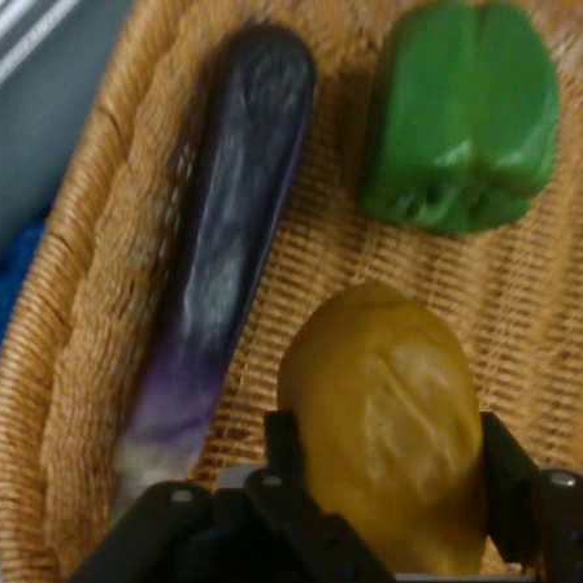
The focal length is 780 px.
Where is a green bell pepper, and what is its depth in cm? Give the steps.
Position in the image: (465, 117)
Edge pixels: (372, 103), (556, 130)
Apparent size = sqrt((556 - 372)^2 + (130 - 103)^2) = 186 px
Physical size ≈ 6.7 cm
Distance from the camera = focal length * physical size / apparent size = 780 * 6.7 / 186 = 28.1 cm
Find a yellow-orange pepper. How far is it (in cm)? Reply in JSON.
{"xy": [392, 422], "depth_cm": 16.3}
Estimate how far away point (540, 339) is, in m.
0.317
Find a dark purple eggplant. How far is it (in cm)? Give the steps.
Position in the image: (225, 247)
Edge pixels: (173, 266), (256, 288)
Apparent size = sqrt((256 - 173)^2 + (288 - 266)^2) = 86 px
Physical size ≈ 3.1 cm
Distance from the camera = focal length * physical size / apparent size = 780 * 3.1 / 86 = 28.1 cm
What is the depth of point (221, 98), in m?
0.292
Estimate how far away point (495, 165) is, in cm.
27.6
